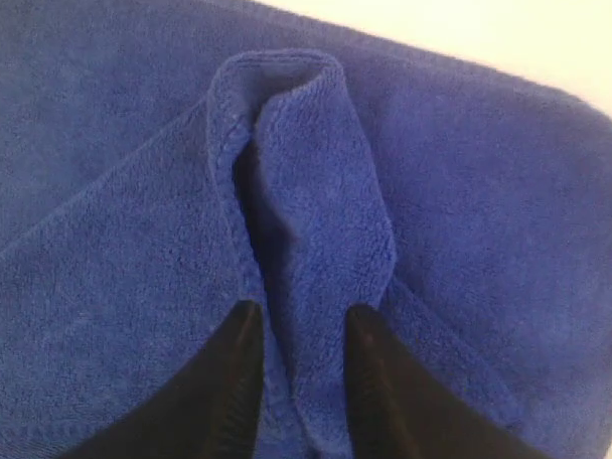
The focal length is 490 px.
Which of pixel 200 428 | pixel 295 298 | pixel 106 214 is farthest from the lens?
pixel 106 214

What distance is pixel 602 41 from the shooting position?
177 millimetres

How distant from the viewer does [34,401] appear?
18.5 centimetres

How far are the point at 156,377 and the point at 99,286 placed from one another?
0.132ft

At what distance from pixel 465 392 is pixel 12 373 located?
162mm

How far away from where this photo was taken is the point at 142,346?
0.183m

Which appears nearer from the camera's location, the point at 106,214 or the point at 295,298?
the point at 295,298

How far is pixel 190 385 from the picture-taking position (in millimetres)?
81

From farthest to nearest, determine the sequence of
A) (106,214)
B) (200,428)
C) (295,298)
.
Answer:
(106,214), (295,298), (200,428)

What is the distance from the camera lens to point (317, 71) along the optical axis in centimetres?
16.9

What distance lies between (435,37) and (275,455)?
0.525 feet

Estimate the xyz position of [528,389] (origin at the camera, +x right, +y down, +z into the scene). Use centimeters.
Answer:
(7.4, 5.3, 16.9)

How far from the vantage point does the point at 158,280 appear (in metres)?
0.185

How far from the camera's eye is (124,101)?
194mm

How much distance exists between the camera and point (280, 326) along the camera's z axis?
160mm

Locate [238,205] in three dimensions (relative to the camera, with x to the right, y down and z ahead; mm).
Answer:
(-23, -8, 166)

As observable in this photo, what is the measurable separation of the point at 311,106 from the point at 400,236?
0.183 feet

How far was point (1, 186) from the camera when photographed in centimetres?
19.7

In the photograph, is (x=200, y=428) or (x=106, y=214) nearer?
(x=200, y=428)

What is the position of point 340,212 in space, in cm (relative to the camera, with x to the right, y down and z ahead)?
(1.1, -0.5, 16.0)

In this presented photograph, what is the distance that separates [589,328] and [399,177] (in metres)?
0.080

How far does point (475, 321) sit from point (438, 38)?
104mm
